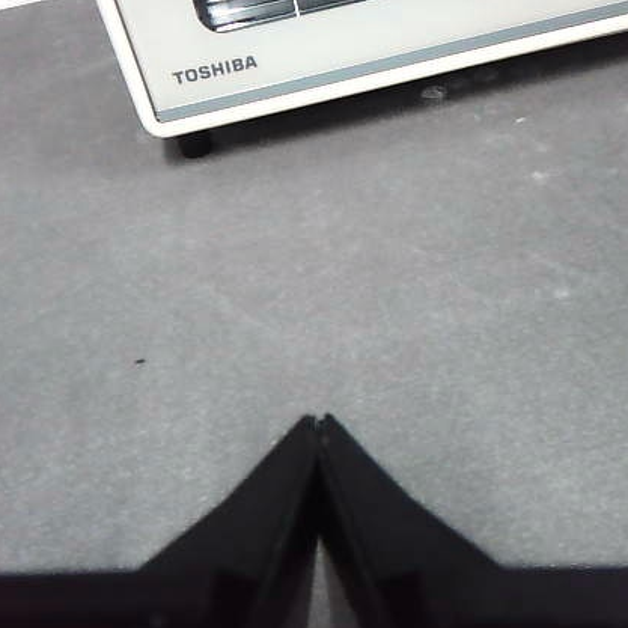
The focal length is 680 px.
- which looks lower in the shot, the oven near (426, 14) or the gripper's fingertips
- The gripper's fingertips are lower in the shot.
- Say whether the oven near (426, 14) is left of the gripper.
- no
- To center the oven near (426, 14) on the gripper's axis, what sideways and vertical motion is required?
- Move 5.4 centimeters right and 8.4 centimeters up.
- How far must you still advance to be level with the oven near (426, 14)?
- I'd say 26.9 centimeters.
